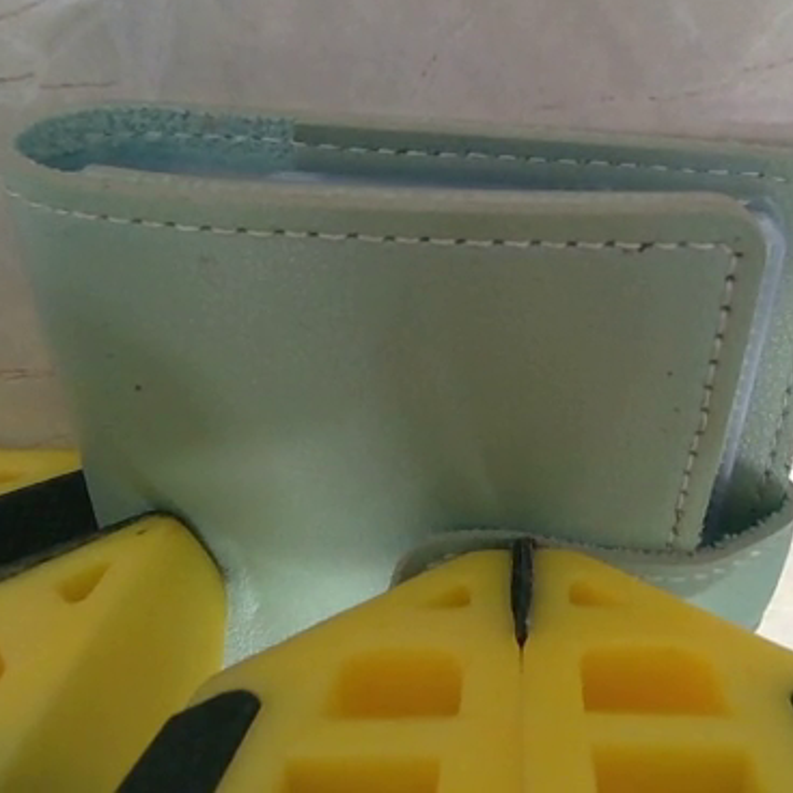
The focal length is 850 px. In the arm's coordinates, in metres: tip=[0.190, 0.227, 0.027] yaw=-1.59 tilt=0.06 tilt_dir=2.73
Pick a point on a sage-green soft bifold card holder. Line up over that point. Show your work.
Sage-green soft bifold card holder: pixel (371, 350)
Where the gripper would land: (522, 469)
Error right in the picture ~ -0.014 m
Error up in the picture ~ 0.034 m
Picture right, in the arm's axes = (cos(yaw), sin(yaw)) = (cos(-1.59), sin(-1.59)) = (-0.019, -1.000)
Picture up, in the arm's axes = (-sin(yaw), cos(yaw)) = (1.000, -0.019)
Move = error right * picture right + error up * picture up = -0.014 * (-0.019, -1.000) + 0.034 * (1.000, -0.019) = (0.034, 0.013) m
Target = tip + move = (0.190, 0.227) + (0.034, 0.013) = (0.224, 0.240) m
Distance to move = sqrt(0.034**2 + 0.013**2) = 0.036 m
Lined up before moving (within 0.02 m)? 0.036 >= 0.02, so no
